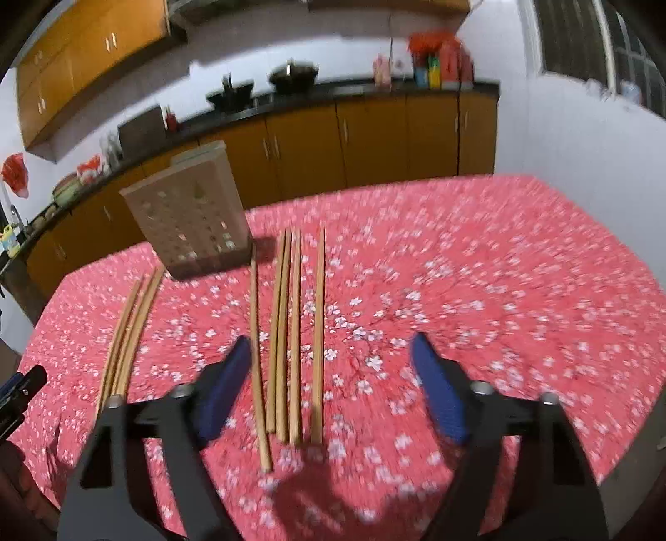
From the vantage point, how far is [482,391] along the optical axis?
7.0cm

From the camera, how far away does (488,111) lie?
1281mm

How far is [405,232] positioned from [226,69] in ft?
6.188

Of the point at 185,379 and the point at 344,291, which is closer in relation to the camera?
the point at 185,379

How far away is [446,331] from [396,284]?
2.85 inches

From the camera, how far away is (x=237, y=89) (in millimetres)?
1132

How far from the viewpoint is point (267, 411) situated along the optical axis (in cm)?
16.5

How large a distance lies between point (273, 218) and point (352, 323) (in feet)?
0.797

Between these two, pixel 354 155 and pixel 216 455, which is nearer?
pixel 216 455

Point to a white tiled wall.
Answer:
(583,146)

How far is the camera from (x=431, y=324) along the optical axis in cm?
20.9

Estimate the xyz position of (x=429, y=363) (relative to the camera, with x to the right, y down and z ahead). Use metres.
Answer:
(0.040, 0.038, 0.096)

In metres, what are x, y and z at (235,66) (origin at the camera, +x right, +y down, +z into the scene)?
(-0.686, -1.446, 1.295)

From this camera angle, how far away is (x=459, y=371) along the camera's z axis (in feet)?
0.271

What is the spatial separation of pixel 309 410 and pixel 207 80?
6.733 feet

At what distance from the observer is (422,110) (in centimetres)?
125.0

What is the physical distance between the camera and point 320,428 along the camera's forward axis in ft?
0.512
